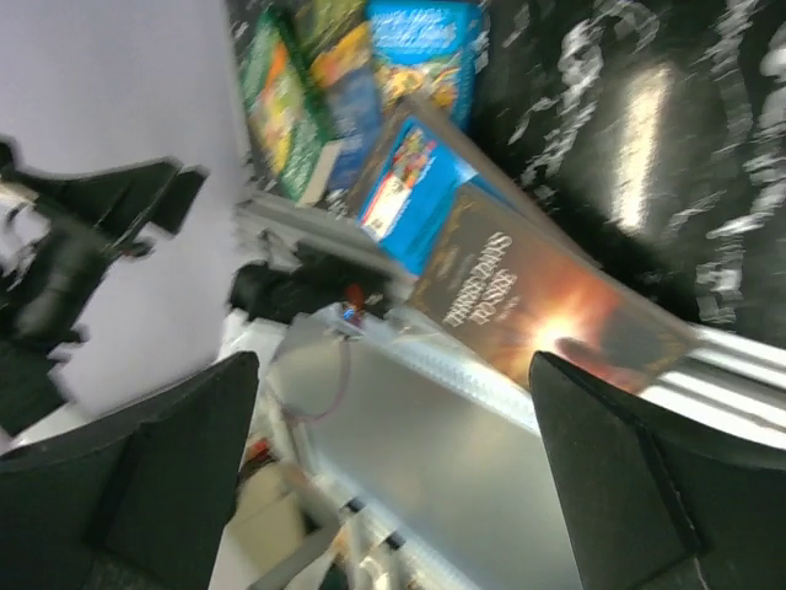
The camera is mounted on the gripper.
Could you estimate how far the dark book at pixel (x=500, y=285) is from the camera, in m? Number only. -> 0.405
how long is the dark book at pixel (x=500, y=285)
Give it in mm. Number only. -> 203
